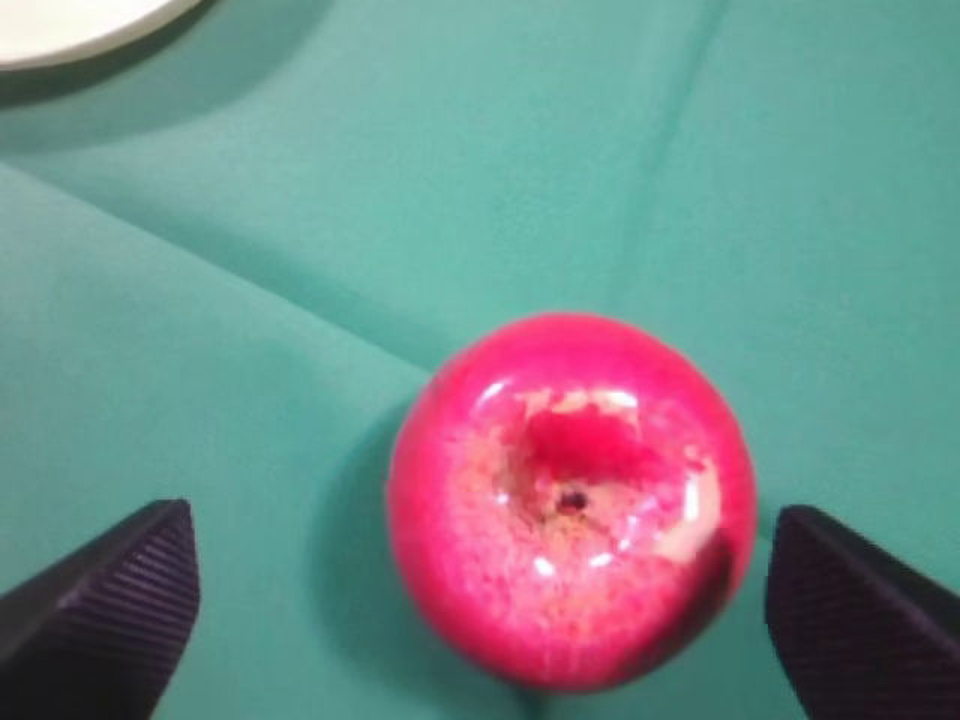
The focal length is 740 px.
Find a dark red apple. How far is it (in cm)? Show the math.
Pixel: (572, 494)
Edges: (438, 372), (698, 632)
Span in pixels = sqrt((698 - 438)**2 + (632 - 372)**2) = 368 px
Real span ~ 6.8 cm
Distance = focal length * real span / span in pixels = 740 * 6.8 / 368 = 13.7 cm
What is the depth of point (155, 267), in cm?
20.8
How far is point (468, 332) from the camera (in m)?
0.207
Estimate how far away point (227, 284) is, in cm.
20.8
